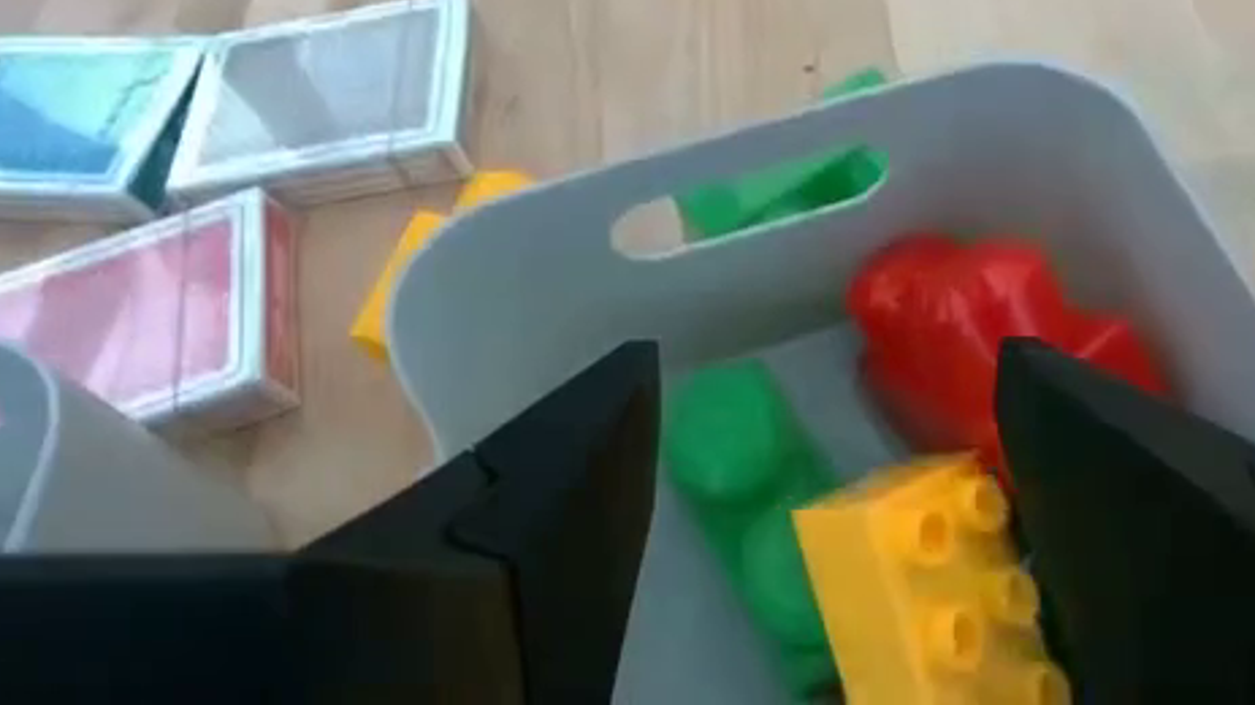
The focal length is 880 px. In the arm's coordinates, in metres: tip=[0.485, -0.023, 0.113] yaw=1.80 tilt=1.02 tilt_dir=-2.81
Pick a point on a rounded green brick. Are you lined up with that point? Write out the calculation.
Rounded green brick: pixel (733, 440)
Going straight down, the gripper lands at: (847, 494)
Gap right in the image: about -0.023 m
Gap up in the image: about 0.021 m
Image right, in the arm's axes = (cos(yaw), sin(yaw)) = (cos(1.80), sin(1.80)) = (-0.227, 0.974)
Image up, in the arm's axes = (-sin(yaw), cos(yaw)) = (-0.974, -0.227)
Move = gap right * image right + gap up * image up = -0.023 * (-0.227, 0.974) + 0.021 * (-0.974, -0.227) = (-0.015, -0.027) m
Goal = tip + move = (0.485, -0.023) + (-0.015, -0.027) = (0.470, -0.050) m
Length of the move = sqrt((-0.015)^2 + (-0.027)^2) = 0.031 m
Lined up (within 0.02 m)? 0.031 >= 0.02, so no
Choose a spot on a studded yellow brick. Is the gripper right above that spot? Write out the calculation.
Studded yellow brick: pixel (933, 549)
Going straight down, the gripper lands at: (847, 494)
Gap right in the image: about 0.013 m
Gap up in the image: about -0.008 m
Image right, in the arm's axes = (cos(yaw), sin(yaw)) = (cos(1.80), sin(1.80)) = (-0.227, 0.974)
Image up, in the arm's axes = (-sin(yaw), cos(yaw)) = (-0.974, -0.227)
Move = gap right * image right + gap up * image up = 0.013 * (-0.227, 0.974) + (-0.008) * (-0.974, -0.227) = (0.005, 0.014) m
Goal = tip + move = (0.485, -0.023) + (0.005, 0.014) = (0.490, -0.009) m
Length of the move = sqrt(0.005^2 + 0.014^2) = 0.015 m
Lined up (within 0.02 m)? 0.015 < 0.02, so yes
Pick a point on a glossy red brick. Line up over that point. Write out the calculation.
Glossy red brick: pixel (955, 324)
Going straight down, the gripper lands at: (847, 494)
Gap right in the image: about 0.021 m
Gap up in the image: about 0.028 m
Image right, in the arm's axes = (cos(yaw), sin(yaw)) = (cos(1.80), sin(1.80)) = (-0.227, 0.974)
Image up, in the arm's axes = (-sin(yaw), cos(yaw)) = (-0.974, -0.227)
Move = gap right * image right + gap up * image up = 0.021 * (-0.227, 0.974) + 0.028 * (-0.974, -0.227) = (-0.032, 0.014) m
Goal = tip + move = (0.485, -0.023) + (-0.032, 0.014) = (0.453, -0.009) m
Length of the move = sqrt((-0.032)^2 + 0.014^2) = 0.035 m
Lined up to begin with (within 0.02 m)? 0.035 >= 0.02, so no
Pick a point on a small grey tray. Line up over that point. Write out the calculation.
Small grey tray: pixel (1145, 245)
Going straight down, the gripper lands at: (847, 494)
Gap right in the image: about 0.056 m
Gap up in the image: about 0.039 m
Image right, in the arm's axes = (cos(yaw), sin(yaw)) = (cos(1.80), sin(1.80)) = (-0.227, 0.974)
Image up, in the arm's axes = (-sin(yaw), cos(yaw)) = (-0.974, -0.227)
Move = gap right * image right + gap up * image up = 0.056 * (-0.227, 0.974) + 0.039 * (-0.974, -0.227) = (-0.051, 0.046) m
Goal = tip + move = (0.485, -0.023) + (-0.051, 0.046) = (0.434, 0.023) m
Length of the move = sqrt((-0.051)^2 + 0.046^2) = 0.069 m
Lined up to begin with (within 0.02 m)? 0.069 >= 0.02, so no
